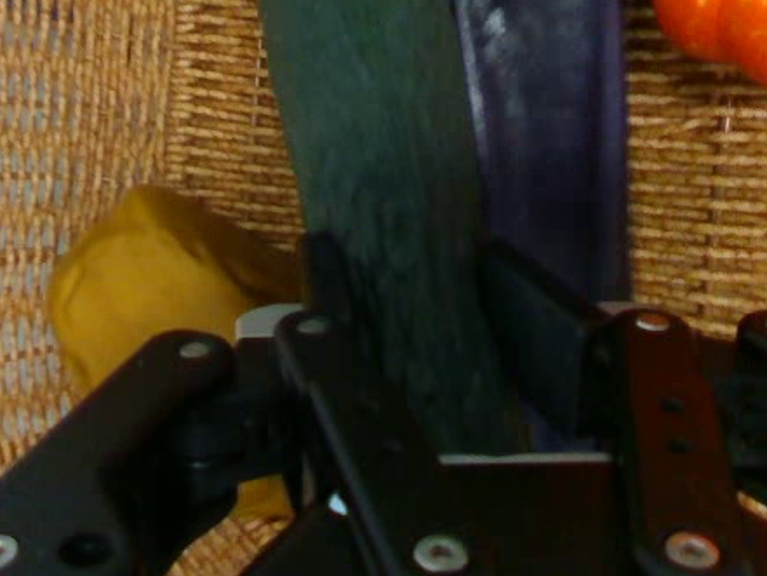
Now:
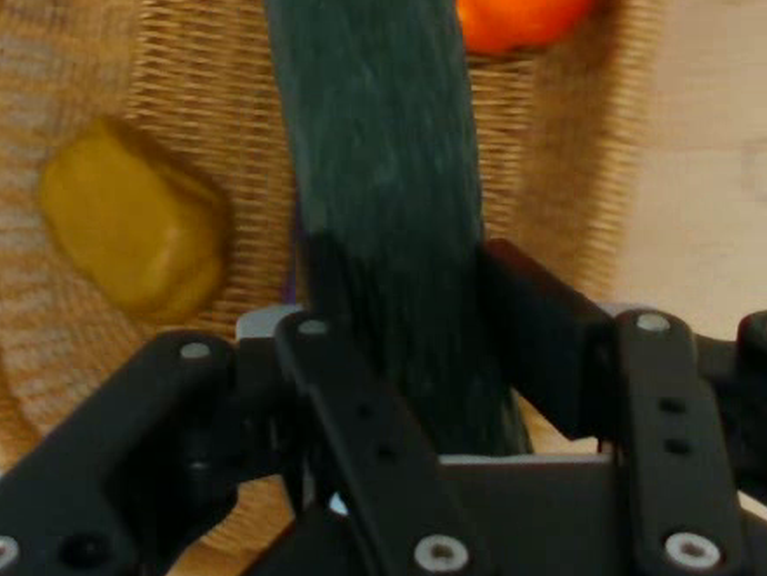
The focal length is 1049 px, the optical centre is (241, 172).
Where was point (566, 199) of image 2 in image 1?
out of view
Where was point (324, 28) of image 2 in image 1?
moved
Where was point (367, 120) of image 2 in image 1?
moved
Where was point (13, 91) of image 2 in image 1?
[1, 152]
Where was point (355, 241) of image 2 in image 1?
moved
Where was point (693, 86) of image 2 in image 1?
out of view
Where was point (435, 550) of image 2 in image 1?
on the gripper
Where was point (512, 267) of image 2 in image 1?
on the gripper
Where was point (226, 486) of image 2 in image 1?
on the gripper
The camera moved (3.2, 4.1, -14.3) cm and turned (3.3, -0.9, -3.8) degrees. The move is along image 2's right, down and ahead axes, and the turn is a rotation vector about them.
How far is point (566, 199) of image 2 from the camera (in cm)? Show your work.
Same point in image 1: out of view, so can't triangulate
Depth ≈ 33.6 cm
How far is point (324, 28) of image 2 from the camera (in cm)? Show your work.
Same point in image 1: it moved, so can't triangulate
Depth ≈ 18.7 cm
